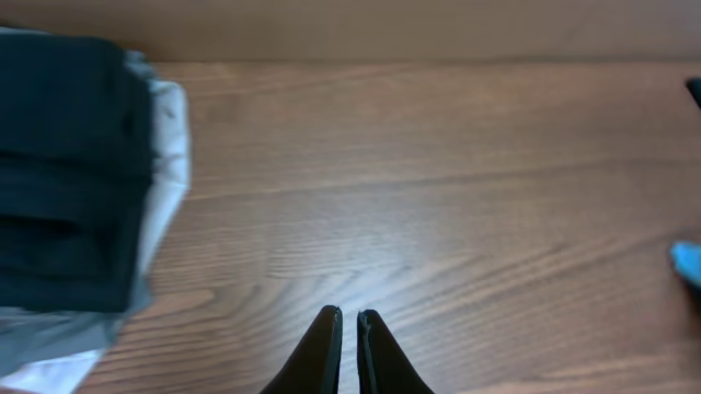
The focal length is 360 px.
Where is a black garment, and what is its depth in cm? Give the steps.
Position in the image: (77, 158)
Edge pixels: (76, 37), (76, 310)
Apparent size = 310 - 37 = 273 px
Real size ≈ 18.5 cm
Depth = focal length × real size / apparent size = 360 × 18.5 / 273 = 24.4 cm
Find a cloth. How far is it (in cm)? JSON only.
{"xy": [55, 375], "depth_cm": 26.3}
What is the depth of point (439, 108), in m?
0.434
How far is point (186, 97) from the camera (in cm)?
38.1
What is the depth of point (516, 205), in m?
0.402
